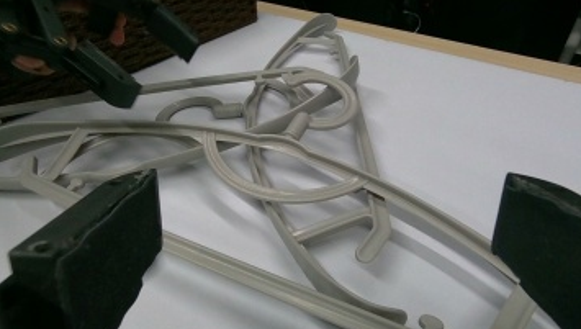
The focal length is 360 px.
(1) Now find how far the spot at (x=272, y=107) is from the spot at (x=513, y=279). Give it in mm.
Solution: 227
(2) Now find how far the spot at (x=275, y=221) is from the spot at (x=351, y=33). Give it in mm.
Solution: 316
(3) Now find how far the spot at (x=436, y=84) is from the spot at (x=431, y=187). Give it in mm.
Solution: 142
